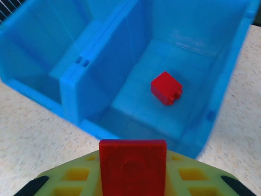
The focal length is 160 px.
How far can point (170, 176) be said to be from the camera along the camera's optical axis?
62 millimetres

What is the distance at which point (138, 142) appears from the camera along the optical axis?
0.073 meters

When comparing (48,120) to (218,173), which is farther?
(48,120)

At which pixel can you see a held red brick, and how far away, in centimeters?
[132, 167], 7.3 centimeters

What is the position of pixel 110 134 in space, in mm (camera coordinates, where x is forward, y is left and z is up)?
(204, 27, -44)

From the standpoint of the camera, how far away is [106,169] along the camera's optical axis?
0.070m

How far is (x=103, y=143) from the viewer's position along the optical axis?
7.2 cm

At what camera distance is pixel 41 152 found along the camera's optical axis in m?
0.262

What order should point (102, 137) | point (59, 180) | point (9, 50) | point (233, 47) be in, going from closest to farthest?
point (59, 180) → point (233, 47) → point (102, 137) → point (9, 50)

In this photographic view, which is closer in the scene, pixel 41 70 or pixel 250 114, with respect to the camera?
pixel 250 114

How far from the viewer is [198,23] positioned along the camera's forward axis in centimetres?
24.8

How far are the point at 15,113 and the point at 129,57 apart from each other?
238 mm

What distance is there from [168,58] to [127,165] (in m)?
0.261

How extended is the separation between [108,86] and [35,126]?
6.19 inches

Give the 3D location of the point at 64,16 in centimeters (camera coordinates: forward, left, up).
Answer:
(30.1, 12.6, 15.9)

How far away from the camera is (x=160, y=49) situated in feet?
1.013

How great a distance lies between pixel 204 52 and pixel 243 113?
12.3 cm

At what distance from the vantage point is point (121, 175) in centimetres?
7.3
